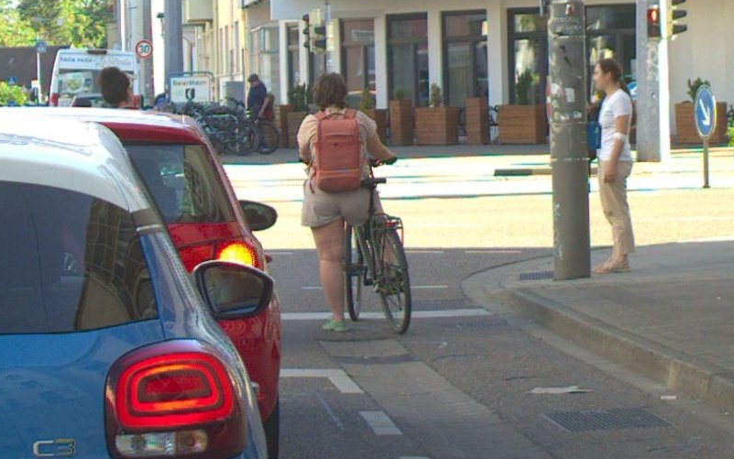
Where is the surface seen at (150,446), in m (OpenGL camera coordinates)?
(-0.40, -0.40, -5.76)

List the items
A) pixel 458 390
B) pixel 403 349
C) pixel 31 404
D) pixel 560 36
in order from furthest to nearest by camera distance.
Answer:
1. pixel 560 36
2. pixel 403 349
3. pixel 458 390
4. pixel 31 404

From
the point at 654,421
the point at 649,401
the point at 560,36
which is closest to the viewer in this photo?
the point at 654,421

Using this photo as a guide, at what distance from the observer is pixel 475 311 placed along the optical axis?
21.9 meters

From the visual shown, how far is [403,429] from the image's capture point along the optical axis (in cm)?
1467

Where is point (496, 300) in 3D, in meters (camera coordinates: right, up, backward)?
(0.94, -0.52, -22.80)

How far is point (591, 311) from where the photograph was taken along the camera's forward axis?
66.0 ft

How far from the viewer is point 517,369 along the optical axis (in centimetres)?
1759

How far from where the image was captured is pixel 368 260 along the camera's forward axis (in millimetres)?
20405

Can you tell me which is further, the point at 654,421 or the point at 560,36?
the point at 560,36

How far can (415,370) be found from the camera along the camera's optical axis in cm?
1804

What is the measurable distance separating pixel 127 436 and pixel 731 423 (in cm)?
902

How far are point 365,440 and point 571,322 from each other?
6424 mm

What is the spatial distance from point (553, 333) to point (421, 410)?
14.6 feet

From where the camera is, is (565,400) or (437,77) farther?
(437,77)

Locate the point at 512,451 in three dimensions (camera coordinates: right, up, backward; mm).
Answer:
(640, -970, -13884)

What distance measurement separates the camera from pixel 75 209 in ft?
19.7

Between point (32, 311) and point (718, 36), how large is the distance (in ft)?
205

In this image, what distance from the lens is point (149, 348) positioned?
578 cm

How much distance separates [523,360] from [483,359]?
0.28m

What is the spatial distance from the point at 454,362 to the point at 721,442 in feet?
15.9

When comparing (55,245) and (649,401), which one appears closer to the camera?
(55,245)

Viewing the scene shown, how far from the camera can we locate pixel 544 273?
25.3 meters
